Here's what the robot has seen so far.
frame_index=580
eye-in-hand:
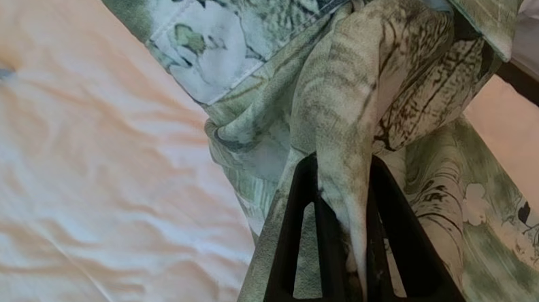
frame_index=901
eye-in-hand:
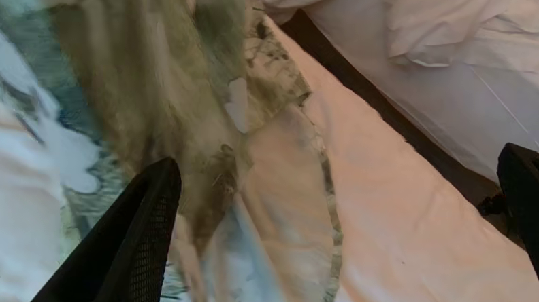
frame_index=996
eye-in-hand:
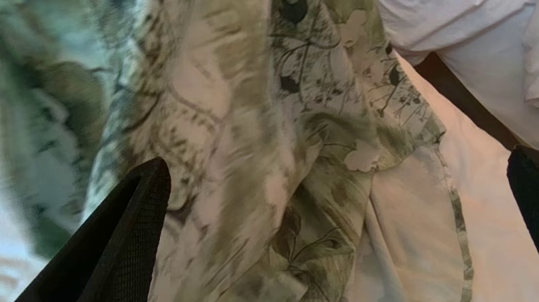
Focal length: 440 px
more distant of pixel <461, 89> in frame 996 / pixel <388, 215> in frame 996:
Pixel <461, 89> in frame 996.
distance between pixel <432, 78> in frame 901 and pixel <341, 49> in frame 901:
23.3 centimeters.
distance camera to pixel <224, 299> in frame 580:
41.6 centimeters.
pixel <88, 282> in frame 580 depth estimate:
42.1 centimeters.
